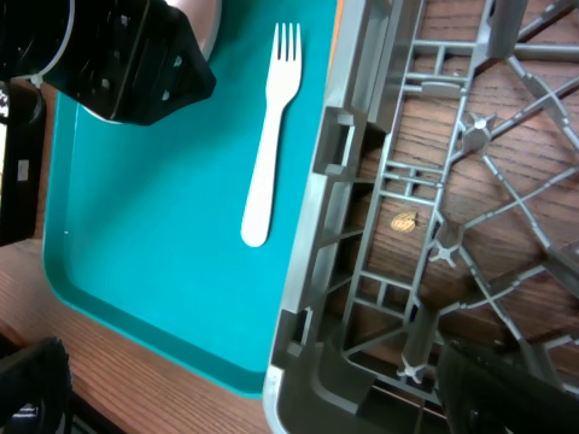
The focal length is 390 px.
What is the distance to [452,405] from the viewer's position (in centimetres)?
9.3

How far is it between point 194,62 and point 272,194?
105mm

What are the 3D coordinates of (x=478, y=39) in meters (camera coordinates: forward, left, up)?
(0.224, -0.103, 0.098)

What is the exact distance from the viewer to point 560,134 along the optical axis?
22.1 cm

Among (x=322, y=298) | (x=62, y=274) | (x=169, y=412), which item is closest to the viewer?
(x=322, y=298)

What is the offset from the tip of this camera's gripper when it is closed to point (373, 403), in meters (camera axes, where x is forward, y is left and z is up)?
(0.138, -0.057, -0.074)

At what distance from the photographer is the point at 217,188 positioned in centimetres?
31.3

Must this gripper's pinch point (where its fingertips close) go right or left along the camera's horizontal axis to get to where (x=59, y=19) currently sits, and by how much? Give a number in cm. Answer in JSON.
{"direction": "left", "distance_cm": 9.4}

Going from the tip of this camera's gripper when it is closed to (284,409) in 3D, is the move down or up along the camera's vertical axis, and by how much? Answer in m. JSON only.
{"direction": "down", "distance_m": 0.061}

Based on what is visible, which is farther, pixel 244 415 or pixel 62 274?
pixel 62 274

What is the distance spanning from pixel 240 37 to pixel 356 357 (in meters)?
0.25

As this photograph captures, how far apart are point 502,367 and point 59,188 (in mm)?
422

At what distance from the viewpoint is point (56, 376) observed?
0.280 feet

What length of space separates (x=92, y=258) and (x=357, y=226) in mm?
278

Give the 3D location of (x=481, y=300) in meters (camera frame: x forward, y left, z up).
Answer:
(0.218, -0.102, -0.045)

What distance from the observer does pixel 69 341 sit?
0.41 m

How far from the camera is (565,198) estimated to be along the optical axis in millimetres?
222

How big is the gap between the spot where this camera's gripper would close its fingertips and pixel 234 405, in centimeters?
26.5

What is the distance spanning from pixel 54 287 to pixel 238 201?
0.786ft

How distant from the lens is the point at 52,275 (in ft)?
1.30

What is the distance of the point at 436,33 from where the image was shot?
0.24 m

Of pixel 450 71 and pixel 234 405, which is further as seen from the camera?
pixel 234 405

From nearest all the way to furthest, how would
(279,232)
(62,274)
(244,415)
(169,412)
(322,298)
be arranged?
1. (322,298)
2. (279,232)
3. (244,415)
4. (169,412)
5. (62,274)

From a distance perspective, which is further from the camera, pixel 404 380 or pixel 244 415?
pixel 244 415

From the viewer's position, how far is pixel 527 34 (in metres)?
0.22

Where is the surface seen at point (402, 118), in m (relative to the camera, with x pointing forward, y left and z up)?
(0.251, -0.070, 0.061)

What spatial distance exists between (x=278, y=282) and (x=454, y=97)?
170mm
